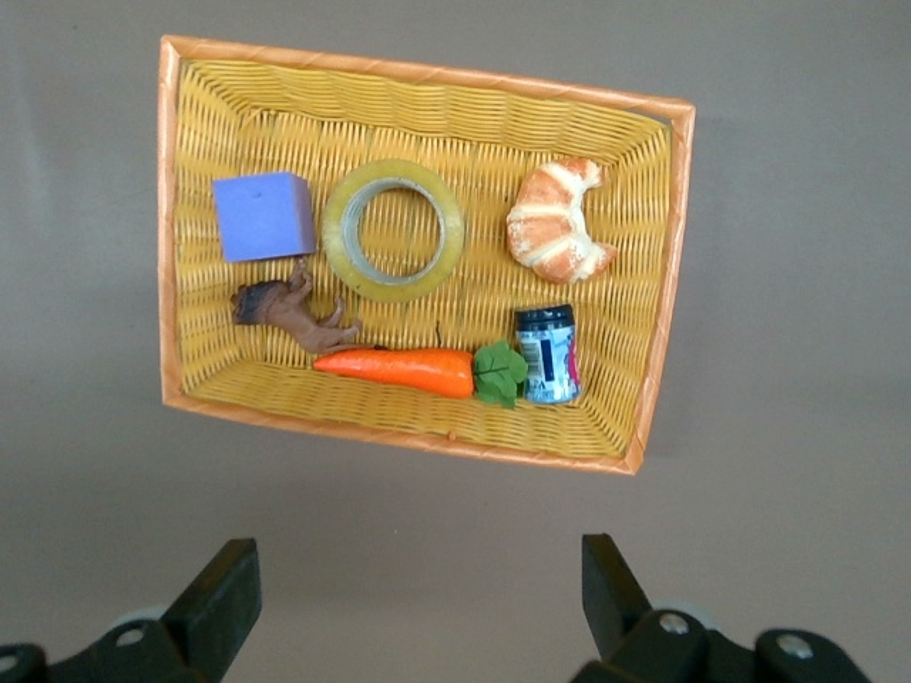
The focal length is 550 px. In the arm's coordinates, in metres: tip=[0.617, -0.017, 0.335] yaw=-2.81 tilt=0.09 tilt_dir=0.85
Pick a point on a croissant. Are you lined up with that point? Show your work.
Croissant: pixel (548, 241)
Spot straight below the gripper: (470, 356)
Offset right in the picture ≈ 0.063 m
Offset up in the picture ≈ 0.095 m
Picture right, in the arm's axes = (cos(yaw), sin(yaw)) = (cos(-2.81), sin(-2.81)) = (-0.946, -0.326)
Picture up, in the arm's axes = (-sin(yaw), cos(yaw)) = (0.326, -0.946)
Move = offset right × picture right + offset up × picture up = 0.063 × (-0.946, -0.326) + 0.095 × (0.326, -0.946) = (-0.029, -0.110) m
Target = tip + move = (0.617, -0.017) + (-0.029, -0.110) = (0.588, -0.127) m
Distance to move = √((-0.029)² + (-0.110)²) = 0.114 m
Lined up (within 0.02 m)? 0.114 ≥ 0.02, so no
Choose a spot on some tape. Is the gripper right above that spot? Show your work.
Tape: pixel (372, 178)
Spot straight below the gripper: (470, 356)
Offset right in the picture ≈ -0.073 m
Offset up in the picture ≈ 0.145 m
Picture right, in the arm's axes = (cos(yaw), sin(yaw)) = (cos(-2.81), sin(-2.81)) = (-0.946, -0.326)
Picture up, in the arm's axes = (-sin(yaw), cos(yaw)) = (0.326, -0.946)
Move = offset right × picture right + offset up × picture up = -0.073 × (-0.946, -0.326) + 0.145 × (0.326, -0.946) = (0.116, -0.113) m
Target = tip + move = (0.617, -0.017) + (0.116, -0.113) = (0.733, -0.130) m
Distance to move = √(0.116² + (-0.113)²) = 0.162 m
Lined up (within 0.02 m)? 0.162 ≥ 0.02, so no
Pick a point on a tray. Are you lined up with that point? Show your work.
Tray: pixel (242, 107)
Spot straight below the gripper: (470, 356)
Offset right in the picture ≈ -0.186 m
Offset up in the picture ≈ 0.210 m
Picture right, in the arm's axes = (cos(yaw), sin(yaw)) = (cos(-2.81), sin(-2.81)) = (-0.946, -0.326)
Picture up, in the arm's axes = (-sin(yaw), cos(yaw)) = (0.326, -0.946)
Move = offset right × picture right + offset up × picture up = -0.186 × (-0.946, -0.326) + 0.210 × (0.326, -0.946) = (0.244, -0.138) m
Target = tip + move = (0.617, -0.017) + (0.244, -0.138) = (0.861, -0.155) m
Distance to move = √(0.244² + (-0.138)²) = 0.280 m
Lined up (within 0.02 m)? 0.280 ≥ 0.02, so no
